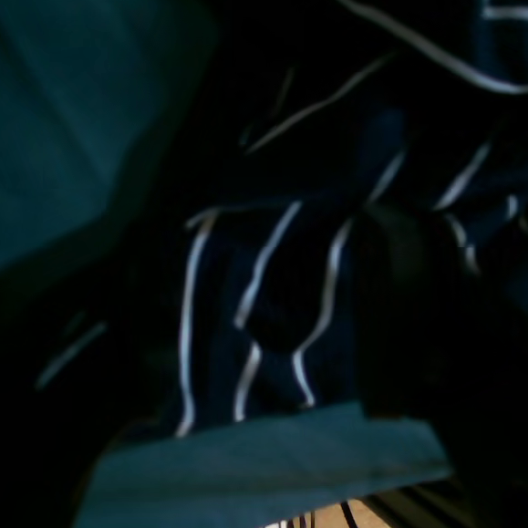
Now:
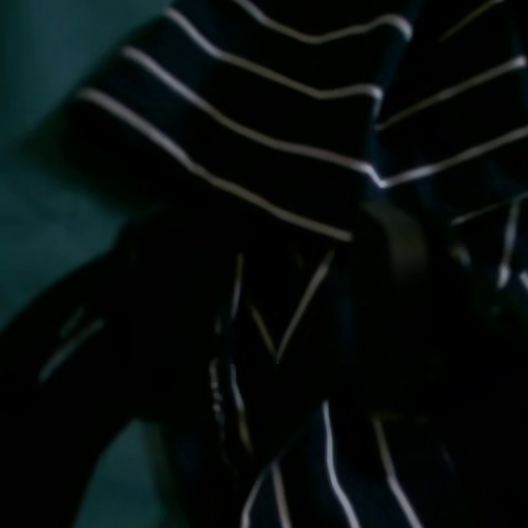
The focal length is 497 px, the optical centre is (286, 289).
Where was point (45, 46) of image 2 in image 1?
out of view
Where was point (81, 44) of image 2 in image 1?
out of view
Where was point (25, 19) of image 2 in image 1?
out of view
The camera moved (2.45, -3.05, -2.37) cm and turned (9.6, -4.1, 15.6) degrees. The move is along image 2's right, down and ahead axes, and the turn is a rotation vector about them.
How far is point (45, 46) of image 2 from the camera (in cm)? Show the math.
Match in image 1: out of view, so can't triangulate
Depth by eye ≈ 22.3 cm
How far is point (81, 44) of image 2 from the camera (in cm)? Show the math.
Match in image 1: out of view, so can't triangulate
Depth by eye ≈ 22.7 cm
